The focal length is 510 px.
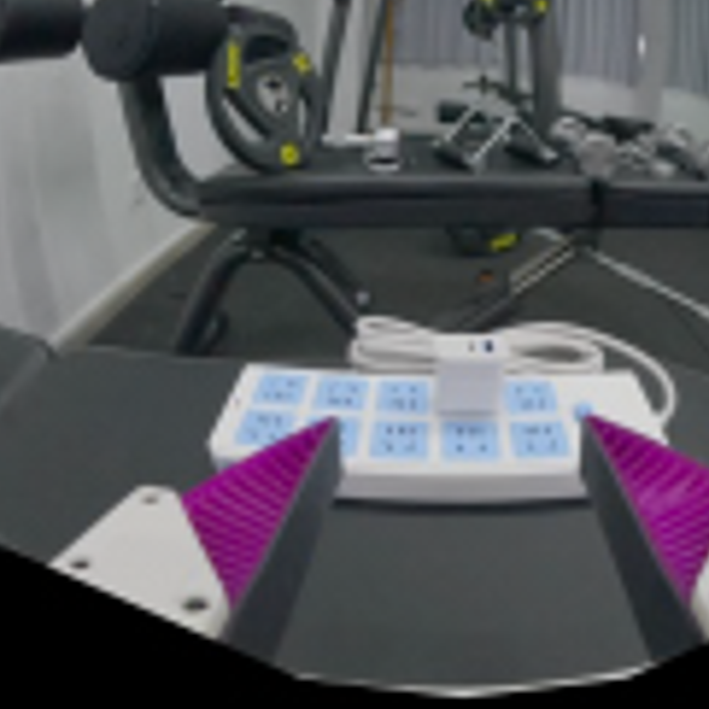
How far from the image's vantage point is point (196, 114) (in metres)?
1.921

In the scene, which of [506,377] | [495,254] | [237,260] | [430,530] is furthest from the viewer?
[495,254]

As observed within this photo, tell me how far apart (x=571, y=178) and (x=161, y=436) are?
694 millimetres

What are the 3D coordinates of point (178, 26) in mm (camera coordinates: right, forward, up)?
(-262, 557, 411)

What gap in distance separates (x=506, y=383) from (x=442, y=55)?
14.193 feet

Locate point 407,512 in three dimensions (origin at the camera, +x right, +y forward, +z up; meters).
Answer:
(0.028, 0.310, -0.100)

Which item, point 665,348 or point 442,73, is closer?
point 665,348

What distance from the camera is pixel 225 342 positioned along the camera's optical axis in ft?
4.939

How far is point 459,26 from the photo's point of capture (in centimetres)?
363.0

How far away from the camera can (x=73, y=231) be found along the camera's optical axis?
4.314 feet

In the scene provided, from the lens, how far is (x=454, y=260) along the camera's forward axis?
197.3cm

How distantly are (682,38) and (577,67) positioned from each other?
1.128 m

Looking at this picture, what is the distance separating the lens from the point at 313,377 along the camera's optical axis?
384mm

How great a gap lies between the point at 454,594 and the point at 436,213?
0.613 meters

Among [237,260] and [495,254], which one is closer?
[237,260]

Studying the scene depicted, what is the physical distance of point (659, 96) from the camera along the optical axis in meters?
3.530

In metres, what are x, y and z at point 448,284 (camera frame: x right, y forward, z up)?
(0.331, 1.791, 0.248)

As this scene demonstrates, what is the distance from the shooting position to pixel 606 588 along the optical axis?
0.791 feet

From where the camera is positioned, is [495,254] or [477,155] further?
[495,254]

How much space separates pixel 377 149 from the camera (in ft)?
2.582

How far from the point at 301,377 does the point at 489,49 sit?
432.8 cm

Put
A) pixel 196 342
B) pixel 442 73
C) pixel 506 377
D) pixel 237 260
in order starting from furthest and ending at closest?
pixel 442 73
pixel 196 342
pixel 237 260
pixel 506 377

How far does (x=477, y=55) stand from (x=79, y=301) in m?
3.833
